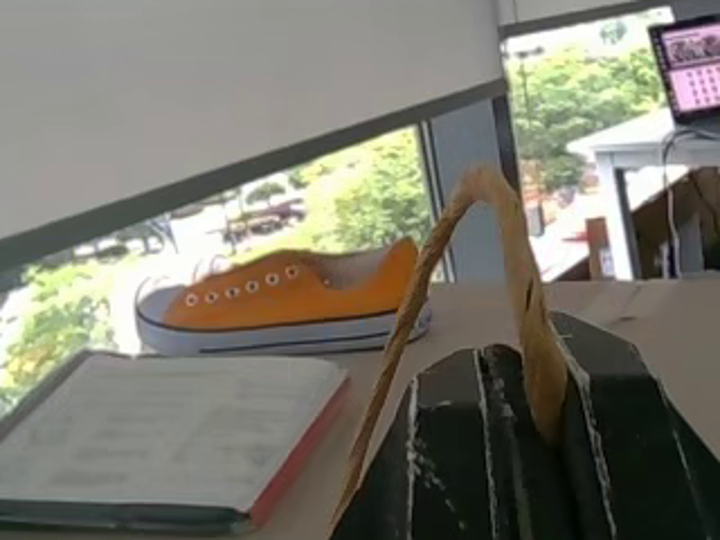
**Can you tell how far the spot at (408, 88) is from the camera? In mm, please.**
Somewhere near 1067 millimeters.

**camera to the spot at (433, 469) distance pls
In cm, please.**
Depth: 6.6 centimeters.

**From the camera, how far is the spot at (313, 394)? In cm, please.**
Close to 61.5 centimeters.

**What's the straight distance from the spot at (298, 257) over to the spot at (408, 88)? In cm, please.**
Roughly 30.5 centimeters.

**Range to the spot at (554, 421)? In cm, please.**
About 7.2 centimeters.

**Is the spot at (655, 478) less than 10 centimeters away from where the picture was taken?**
Yes.

